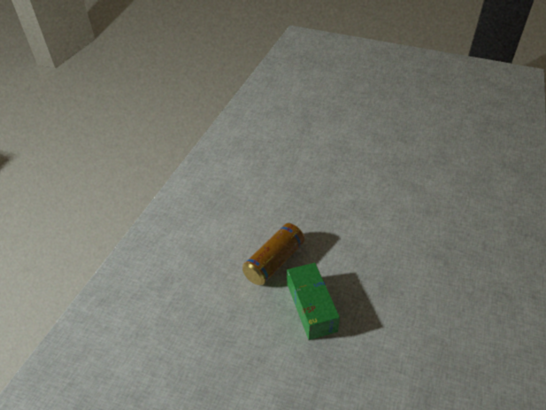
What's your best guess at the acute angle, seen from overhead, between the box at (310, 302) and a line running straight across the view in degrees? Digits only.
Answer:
74
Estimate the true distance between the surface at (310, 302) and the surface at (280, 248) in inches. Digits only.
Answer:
5.1
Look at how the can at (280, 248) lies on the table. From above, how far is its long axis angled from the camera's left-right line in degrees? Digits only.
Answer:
52
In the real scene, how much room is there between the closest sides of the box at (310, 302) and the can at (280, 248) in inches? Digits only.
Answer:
1.0
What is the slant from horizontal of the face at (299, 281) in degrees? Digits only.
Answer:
0
